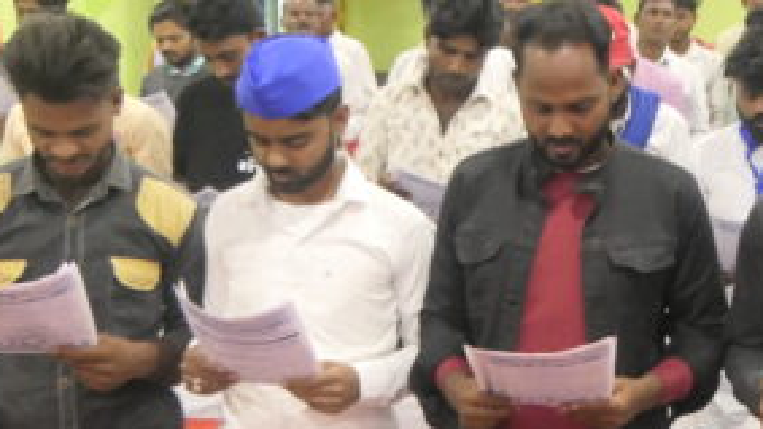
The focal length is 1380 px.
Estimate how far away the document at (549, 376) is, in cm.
208.2
